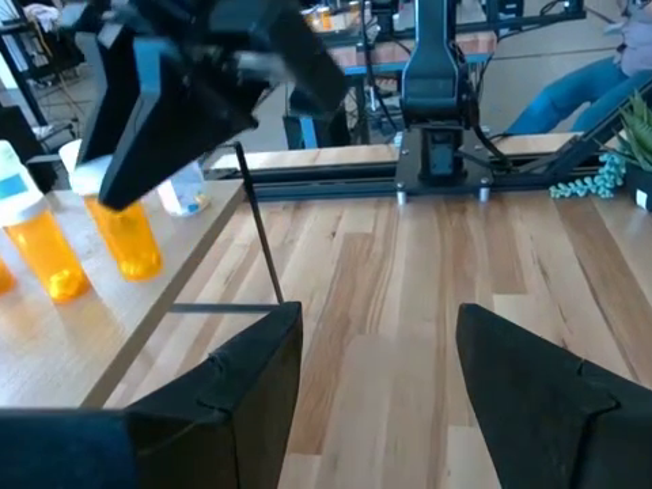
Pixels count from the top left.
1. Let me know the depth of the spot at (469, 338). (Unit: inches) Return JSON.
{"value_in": 3.8}
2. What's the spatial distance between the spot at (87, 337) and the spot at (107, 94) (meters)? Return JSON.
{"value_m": 0.126}
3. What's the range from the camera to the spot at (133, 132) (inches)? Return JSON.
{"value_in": 8.0}
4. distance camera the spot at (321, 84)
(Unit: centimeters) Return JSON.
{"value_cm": 20.8}
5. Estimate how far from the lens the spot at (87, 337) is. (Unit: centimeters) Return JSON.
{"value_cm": 23.7}
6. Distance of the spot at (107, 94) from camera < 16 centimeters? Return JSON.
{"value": false}
